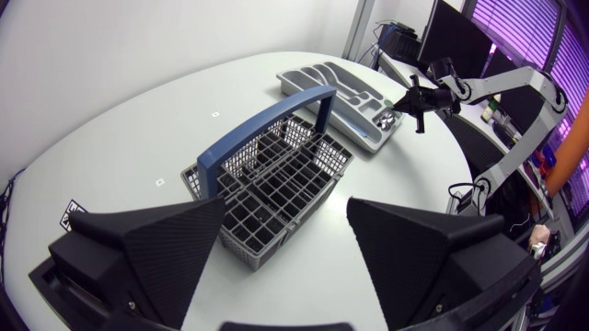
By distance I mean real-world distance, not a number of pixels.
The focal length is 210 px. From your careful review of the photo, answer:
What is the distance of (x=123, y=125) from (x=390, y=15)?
7.301ft

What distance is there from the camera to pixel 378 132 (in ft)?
1.71

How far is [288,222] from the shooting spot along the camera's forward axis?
0.801ft

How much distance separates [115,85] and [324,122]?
24.55 inches

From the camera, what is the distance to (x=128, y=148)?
15.61 inches

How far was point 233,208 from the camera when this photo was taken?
0.23 m

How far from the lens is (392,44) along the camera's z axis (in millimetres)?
1135

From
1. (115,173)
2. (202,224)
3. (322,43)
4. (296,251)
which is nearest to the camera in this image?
(202,224)

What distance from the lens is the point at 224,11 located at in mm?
591

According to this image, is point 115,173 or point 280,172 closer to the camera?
point 280,172

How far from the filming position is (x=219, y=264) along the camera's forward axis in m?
0.28

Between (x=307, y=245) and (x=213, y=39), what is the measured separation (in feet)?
2.32

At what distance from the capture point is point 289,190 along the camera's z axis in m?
0.26

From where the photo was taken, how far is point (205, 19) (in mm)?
566

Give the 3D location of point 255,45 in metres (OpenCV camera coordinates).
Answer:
(-0.130, -0.447, 0.805)

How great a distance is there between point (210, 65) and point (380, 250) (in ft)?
2.65

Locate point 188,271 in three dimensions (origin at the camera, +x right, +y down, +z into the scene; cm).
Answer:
(-3.8, 4.7, 6.5)

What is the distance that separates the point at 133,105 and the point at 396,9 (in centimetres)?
230.1

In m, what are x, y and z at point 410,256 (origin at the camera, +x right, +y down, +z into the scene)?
(0.041, 0.035, 0.053)

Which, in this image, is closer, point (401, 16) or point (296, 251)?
point (296, 251)

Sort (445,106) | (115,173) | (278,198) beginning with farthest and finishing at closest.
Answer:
(445,106) > (115,173) > (278,198)

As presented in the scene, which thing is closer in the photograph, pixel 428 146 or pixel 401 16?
pixel 428 146

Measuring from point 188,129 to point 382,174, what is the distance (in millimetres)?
482
